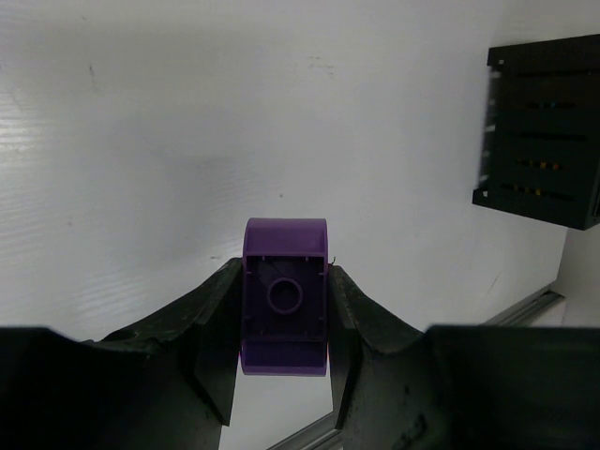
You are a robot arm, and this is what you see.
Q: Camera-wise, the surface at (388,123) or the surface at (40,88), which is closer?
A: the surface at (40,88)
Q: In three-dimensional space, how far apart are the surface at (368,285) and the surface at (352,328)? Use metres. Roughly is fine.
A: 0.34 m
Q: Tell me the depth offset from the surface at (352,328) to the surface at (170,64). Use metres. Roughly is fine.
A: 0.17 m
